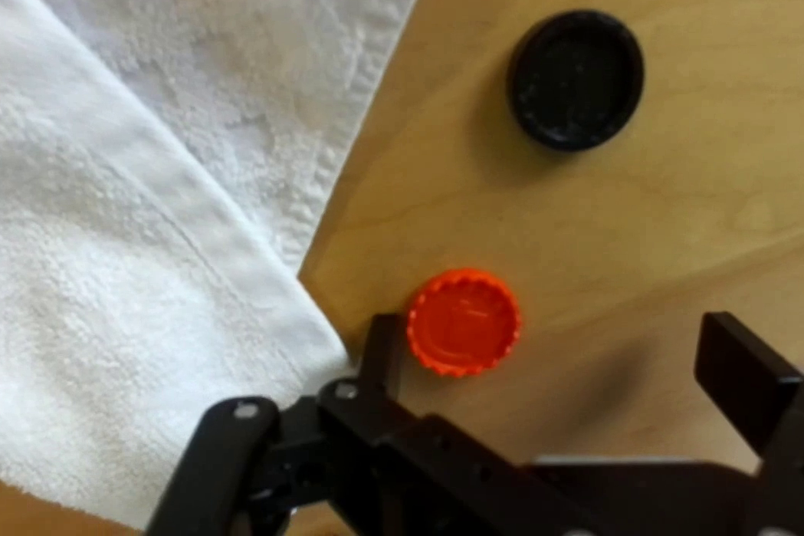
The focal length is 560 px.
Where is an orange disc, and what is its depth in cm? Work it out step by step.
Pixel: (464, 322)
Edge pixels: (404, 332), (520, 312)
Size in pixels = √((520 − 404)² + (332 − 312)²) = 118 px
True size ≈ 3.1 cm
Depth = focal length × true size / size in pixels = 560 × 3.1 / 118 = 14.7 cm
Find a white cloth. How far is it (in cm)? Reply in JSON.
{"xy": [145, 252], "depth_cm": 12.7}
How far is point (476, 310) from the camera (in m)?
0.152
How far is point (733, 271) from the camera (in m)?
0.163
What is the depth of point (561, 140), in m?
0.133
